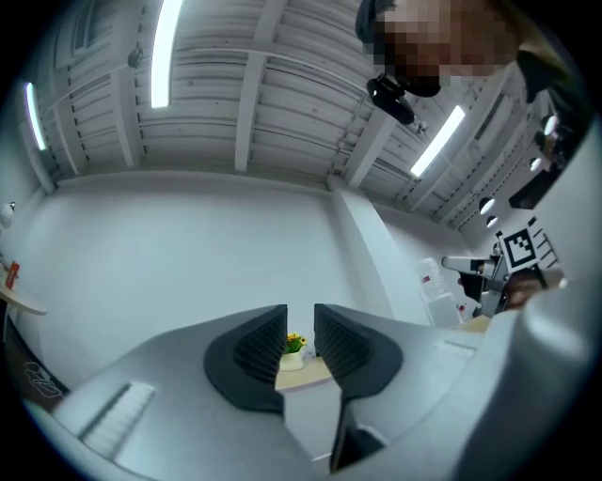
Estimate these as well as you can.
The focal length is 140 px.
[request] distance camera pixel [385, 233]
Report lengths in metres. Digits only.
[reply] 1.59
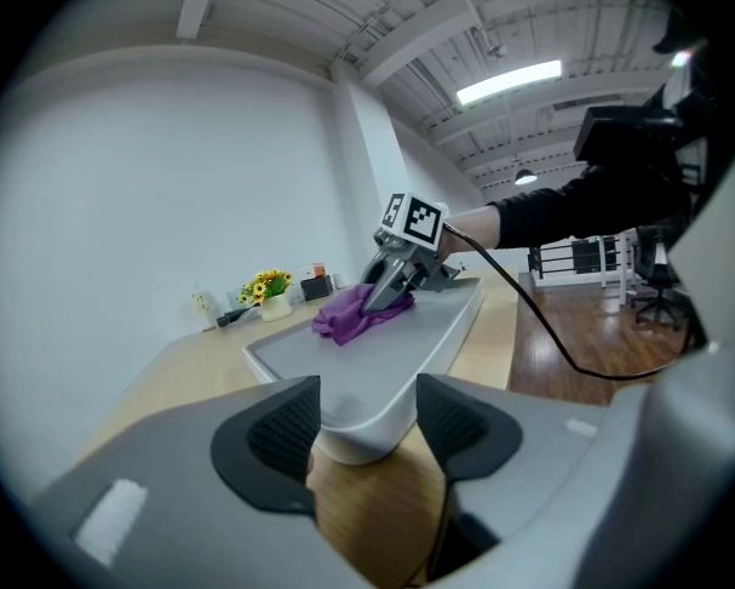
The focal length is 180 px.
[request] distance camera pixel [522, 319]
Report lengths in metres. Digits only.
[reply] 1.74
